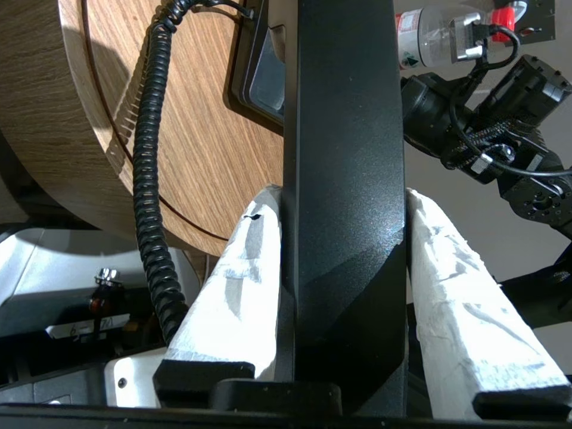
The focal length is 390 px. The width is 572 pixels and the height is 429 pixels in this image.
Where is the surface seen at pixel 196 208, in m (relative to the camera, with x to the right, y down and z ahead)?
(-0.082, -0.005, 0.364)

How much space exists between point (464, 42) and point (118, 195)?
383 mm

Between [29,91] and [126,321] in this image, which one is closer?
[29,91]

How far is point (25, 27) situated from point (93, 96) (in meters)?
0.061

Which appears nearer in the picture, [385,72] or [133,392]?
[385,72]

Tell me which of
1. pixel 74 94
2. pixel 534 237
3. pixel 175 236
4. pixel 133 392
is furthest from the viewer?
pixel 534 237

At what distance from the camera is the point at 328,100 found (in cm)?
10.8

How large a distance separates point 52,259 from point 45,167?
288 mm

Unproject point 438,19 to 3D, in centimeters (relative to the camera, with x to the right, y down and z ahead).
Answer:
(16.7, -21.3, 41.8)

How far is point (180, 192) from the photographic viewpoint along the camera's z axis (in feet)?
1.140

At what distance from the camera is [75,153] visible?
293mm

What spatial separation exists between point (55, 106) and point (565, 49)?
0.952 metres

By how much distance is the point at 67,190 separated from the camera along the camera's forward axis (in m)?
0.341

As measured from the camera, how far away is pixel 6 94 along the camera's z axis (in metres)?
0.306

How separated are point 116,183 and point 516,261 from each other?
856 millimetres

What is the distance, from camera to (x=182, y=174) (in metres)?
0.347

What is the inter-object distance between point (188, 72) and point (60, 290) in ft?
1.368

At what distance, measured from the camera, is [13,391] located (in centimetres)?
37.2

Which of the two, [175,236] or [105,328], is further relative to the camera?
[105,328]

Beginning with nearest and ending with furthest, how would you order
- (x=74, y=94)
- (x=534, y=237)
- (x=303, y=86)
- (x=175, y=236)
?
(x=303, y=86)
(x=74, y=94)
(x=175, y=236)
(x=534, y=237)

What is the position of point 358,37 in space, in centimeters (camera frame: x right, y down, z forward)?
(2.1, -5.2, 11.4)

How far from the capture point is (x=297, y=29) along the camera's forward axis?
11.3cm

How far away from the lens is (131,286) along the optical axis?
0.680m
